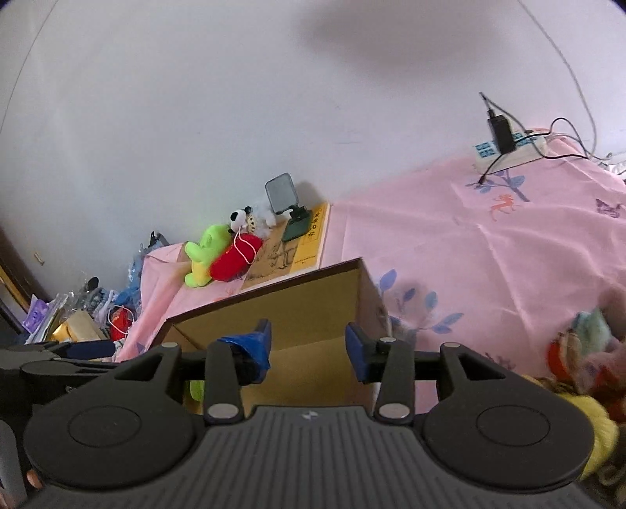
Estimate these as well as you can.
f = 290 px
Question: depth from camera for the power strip seen at x=527, y=153
Answer: 41.4 cm

Question: depth from camera for the spot at x=175, y=192
Answer: 76.0 cm

Question: depth from camera for the spot at x=425, y=66
Answer: 47.6 cm

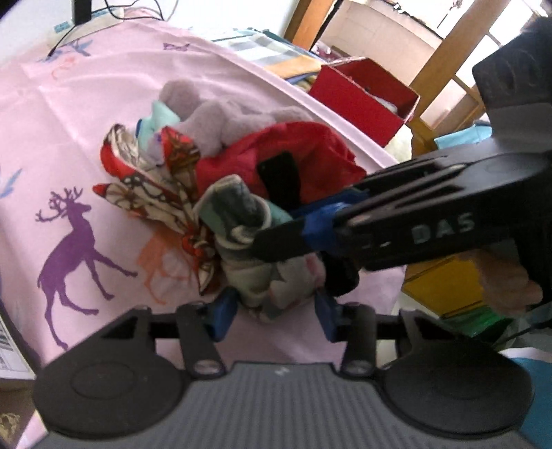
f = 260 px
Question: depth from camera for the mauve plush seen at x=214, y=117
Answer: 15.8 cm

Question: depth from camera for the red fabric seen at x=311, y=155
Answer: 17.8 cm

Question: depth from camera for the spot at x=202, y=71
Answer: 28.3 cm

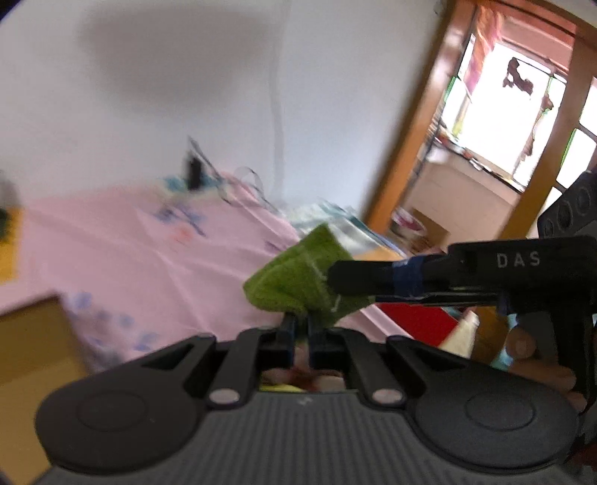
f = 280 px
Question: depth from camera for the pink bedsheet seen at x=156, y=261
Answer: 41.3 cm

Question: depth from camera for the spot at x=495, y=127
Answer: 167.8 cm

Question: depth from camera for the spot at x=385, y=103
Answer: 106.1 cm

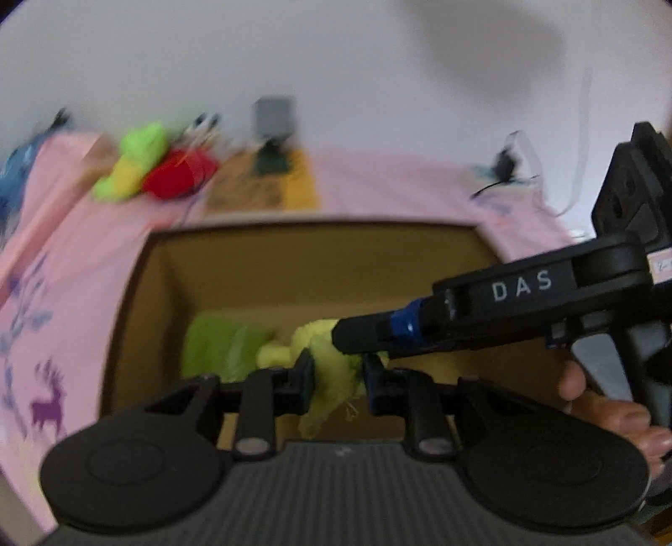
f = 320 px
Question: depth from camera for the cardboard box seen at x=294, y=261
Answer: 27.9 cm

Question: depth from camera for the bright green cloth seen at x=219, y=345
Answer: 23.8 cm

Question: depth from camera for the pink sheet seen at x=378, y=185
Answer: 54.7 cm

